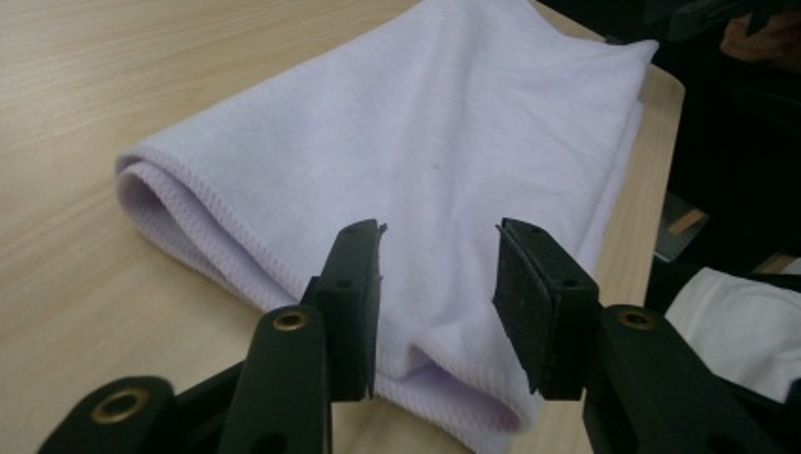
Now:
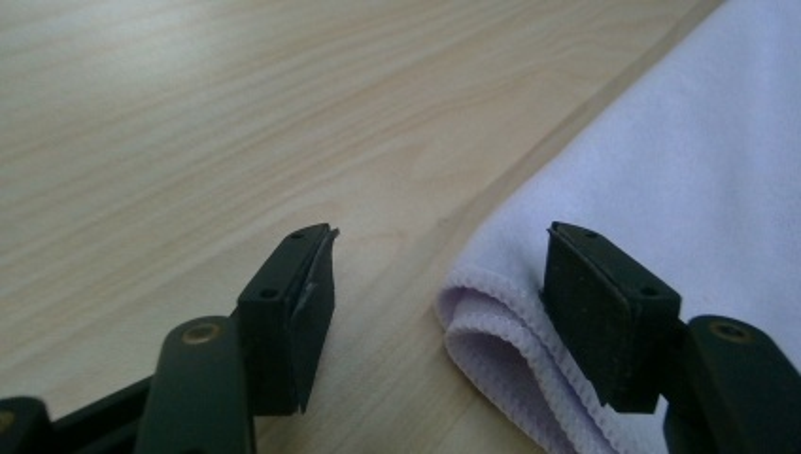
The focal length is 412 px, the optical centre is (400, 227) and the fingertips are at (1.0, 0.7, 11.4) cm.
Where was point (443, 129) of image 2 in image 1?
[222, 77]
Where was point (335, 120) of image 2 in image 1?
[140, 73]
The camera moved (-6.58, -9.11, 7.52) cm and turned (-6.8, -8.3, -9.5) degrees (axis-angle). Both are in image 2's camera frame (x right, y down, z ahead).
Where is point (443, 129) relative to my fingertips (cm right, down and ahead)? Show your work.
Match in image 1: (222, 77)
Lens distortion: small
Without the rotation = (222, 77) rotated by (6.8, 8.3, 9.5) degrees = (312, 4)
Shift in x = 312 - 443 = -131 px
Pixels from centre = 312 - 400 = -88 px
Depth = (focal length × move right - pixels from centre × move ahead) / shift = (412 × (-6.58) - (-88) × 7.52) / (-131) = (-2710.96 - (-661.76)) / (-131) = -2049.2 / (-131) = 15.6 cm
Right of the camera = (x - centre x) × depth / focal length = (443 - 400) × 15.6 / 412 = 1.6 cm
Down from the camera = (y - centre y) × depth / focal length = (129 - 227) × 15.6 / 412 = -3.7 cm
Offset = (right, down, depth) - fingertips = (1.6, -3.7, 15.6) - (1.0, 0.7, 11.4) = (0.6, -4.4, 4.2) cm
Would closing now pinch that exact spot? no
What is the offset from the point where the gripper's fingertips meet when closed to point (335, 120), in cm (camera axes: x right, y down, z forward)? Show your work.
Match in image 1: (140, 73)
Lens distortion: small
Without the rotation = (140, 73) rotated by (6.8, 8.3, 9.5) degrees = (236, -8)
Shift in y = -8 - 120 = -128 px
Pixels from centre = -8 - 227 = -235 px
Depth = (focal length × move down - pixels from centre × move ahead) / shift = (412 × (-9.11) - (-235) × 7.52) / (-128) = (-3753.32 - (-1767.2)) / (-128) = -1986.12 / (-128) = 15.5 cm
Right of the camera = (x - centre x) × depth / focal length = (335 - 400) × 15.5 / 412 = -2.4 cm
Down from the camera = (y - centre y) × depth / focal length = (120 - 227) × 15.5 / 412 = -4.0 cm
Offset = (right, down, depth) - fingertips = (-2.4, -4.0, 15.5) - (1.0, 0.7, 11.4) = (-3.4, -4.7, 4.1) cm
Would closing now pinch that exact spot? no
